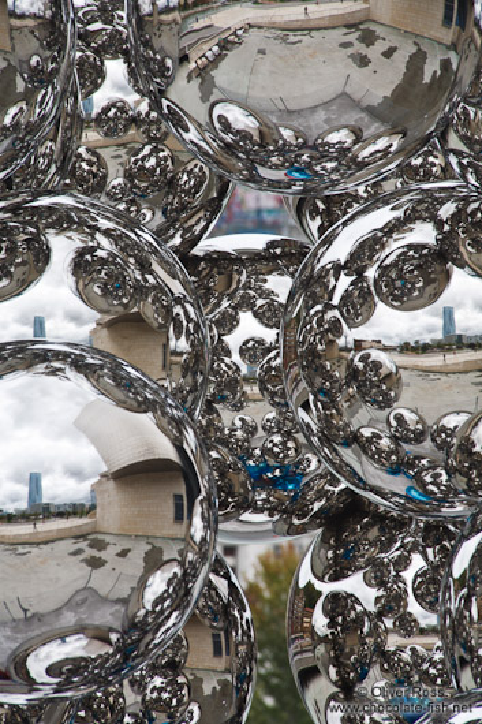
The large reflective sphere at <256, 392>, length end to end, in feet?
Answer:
3.2
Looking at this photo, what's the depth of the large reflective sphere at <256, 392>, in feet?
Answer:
15.8
